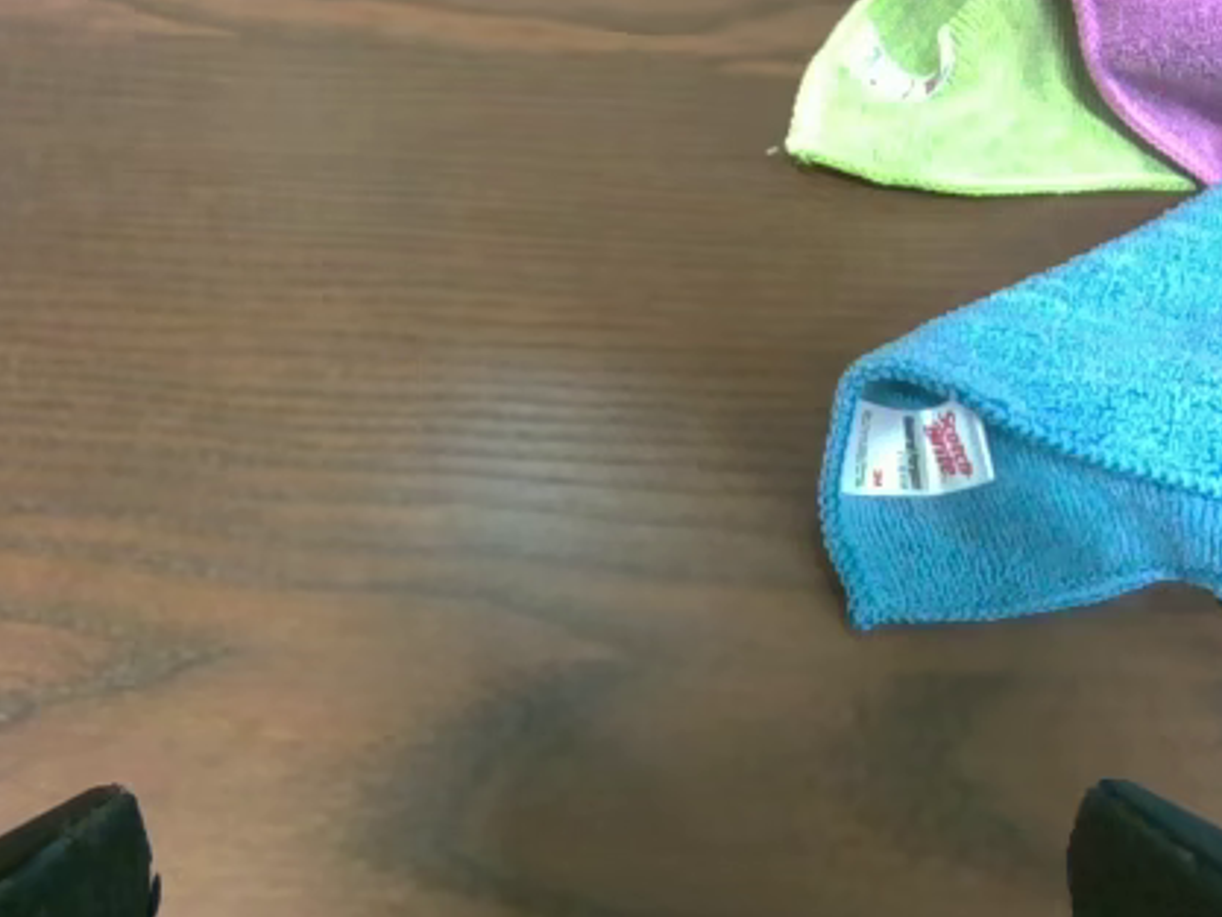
- the white tag at column 912, row 449 breadth: 1.8 cm.
- the white tag at column 912, row 449 depth (from camera): 20.2 cm.
- length of the white tag at column 912, row 449: 2.9 cm.
